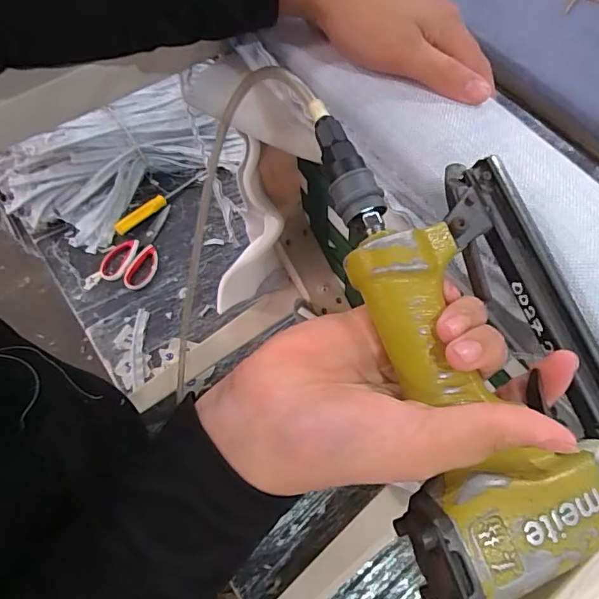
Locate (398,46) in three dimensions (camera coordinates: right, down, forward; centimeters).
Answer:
(6.8, -17.3, 33.1)

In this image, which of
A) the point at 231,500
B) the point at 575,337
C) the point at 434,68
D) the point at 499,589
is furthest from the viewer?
the point at 434,68

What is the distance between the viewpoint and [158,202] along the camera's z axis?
101.5 cm

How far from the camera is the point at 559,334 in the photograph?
25.5 centimetres

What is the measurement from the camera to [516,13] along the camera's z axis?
4.749 ft

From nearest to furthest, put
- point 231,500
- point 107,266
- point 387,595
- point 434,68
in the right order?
1. point 231,500
2. point 434,68
3. point 387,595
4. point 107,266

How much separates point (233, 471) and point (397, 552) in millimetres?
606

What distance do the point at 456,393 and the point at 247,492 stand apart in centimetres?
10.6

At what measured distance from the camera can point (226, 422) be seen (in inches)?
9.12

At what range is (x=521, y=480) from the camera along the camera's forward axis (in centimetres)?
21.5

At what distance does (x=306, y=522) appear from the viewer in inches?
28.90

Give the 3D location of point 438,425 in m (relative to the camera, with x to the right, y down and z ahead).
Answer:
(0.060, 0.054, 0.210)

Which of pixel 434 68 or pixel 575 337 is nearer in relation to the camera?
pixel 575 337

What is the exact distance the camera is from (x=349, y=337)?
0.249 metres

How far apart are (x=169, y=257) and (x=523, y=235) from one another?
807mm

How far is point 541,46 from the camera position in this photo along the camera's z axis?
4.547ft

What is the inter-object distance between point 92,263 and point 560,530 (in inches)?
36.71

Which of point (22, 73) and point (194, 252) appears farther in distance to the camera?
point (194, 252)

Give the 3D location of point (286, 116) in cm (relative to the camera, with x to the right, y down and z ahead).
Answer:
(-1.1, -15.0, 39.9)

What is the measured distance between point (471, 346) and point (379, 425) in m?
0.057

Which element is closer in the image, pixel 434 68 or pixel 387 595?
pixel 434 68

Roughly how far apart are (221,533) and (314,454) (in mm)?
69

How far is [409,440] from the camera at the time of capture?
0.205 m
